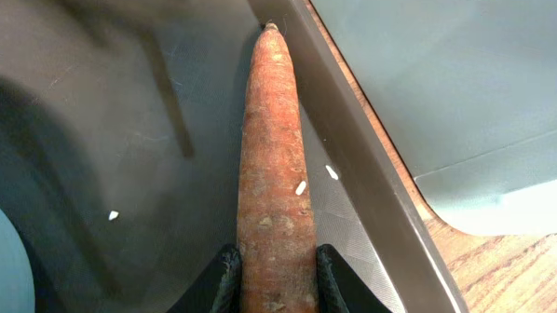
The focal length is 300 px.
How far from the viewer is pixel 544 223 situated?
0.096 m

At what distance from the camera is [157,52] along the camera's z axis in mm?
115

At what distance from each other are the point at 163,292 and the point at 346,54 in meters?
0.114

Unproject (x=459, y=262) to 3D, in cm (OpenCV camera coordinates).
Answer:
(7.3, 4.3, 12.3)

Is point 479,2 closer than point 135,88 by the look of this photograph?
Yes

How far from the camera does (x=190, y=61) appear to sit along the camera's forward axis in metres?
0.117

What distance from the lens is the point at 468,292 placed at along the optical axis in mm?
121

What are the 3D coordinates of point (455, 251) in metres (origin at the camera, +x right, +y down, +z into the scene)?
(0.072, 0.039, 0.123)

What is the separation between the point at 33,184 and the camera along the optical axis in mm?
98

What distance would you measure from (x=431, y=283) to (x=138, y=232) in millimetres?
102

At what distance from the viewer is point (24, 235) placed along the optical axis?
0.309ft

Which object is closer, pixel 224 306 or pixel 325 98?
pixel 224 306

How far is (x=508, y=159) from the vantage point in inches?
3.47

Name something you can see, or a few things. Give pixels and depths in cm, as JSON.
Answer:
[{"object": "tray", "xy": [365, 163], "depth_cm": 11.1}]

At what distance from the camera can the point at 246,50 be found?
0.402 feet

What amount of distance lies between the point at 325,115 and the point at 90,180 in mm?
86

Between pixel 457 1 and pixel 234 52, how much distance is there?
0.077 metres
